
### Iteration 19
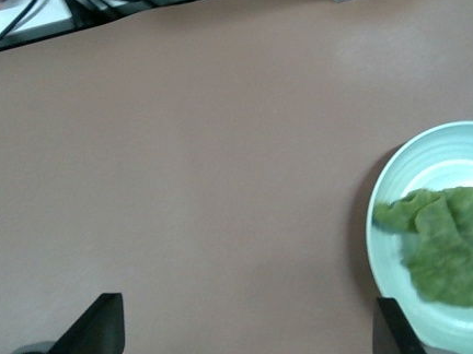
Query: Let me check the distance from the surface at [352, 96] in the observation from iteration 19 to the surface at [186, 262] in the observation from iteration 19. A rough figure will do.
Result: 8 inches.

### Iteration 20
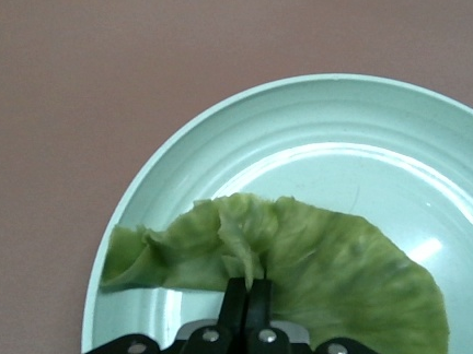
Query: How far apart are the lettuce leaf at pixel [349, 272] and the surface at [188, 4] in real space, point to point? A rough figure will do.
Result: 7 inches.
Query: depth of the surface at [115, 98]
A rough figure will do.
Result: 8 inches.
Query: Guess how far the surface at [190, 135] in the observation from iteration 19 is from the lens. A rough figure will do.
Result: 15 inches.
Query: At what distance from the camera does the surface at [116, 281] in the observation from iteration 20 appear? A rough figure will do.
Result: 6 inches.
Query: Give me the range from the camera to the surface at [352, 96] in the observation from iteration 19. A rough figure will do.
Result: 15 inches.
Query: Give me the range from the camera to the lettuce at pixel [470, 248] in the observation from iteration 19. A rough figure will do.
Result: 13 inches.
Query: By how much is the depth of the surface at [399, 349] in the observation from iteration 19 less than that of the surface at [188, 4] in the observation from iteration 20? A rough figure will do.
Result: 5 inches.
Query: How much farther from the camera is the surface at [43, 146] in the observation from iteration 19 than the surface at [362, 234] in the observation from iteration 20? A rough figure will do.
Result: 9 inches.
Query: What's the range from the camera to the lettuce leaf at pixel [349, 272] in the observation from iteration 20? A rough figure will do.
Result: 6 inches.
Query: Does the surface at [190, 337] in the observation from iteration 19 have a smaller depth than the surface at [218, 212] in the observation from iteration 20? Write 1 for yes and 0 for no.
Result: 0
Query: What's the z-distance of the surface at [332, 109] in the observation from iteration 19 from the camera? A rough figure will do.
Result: 15 inches.
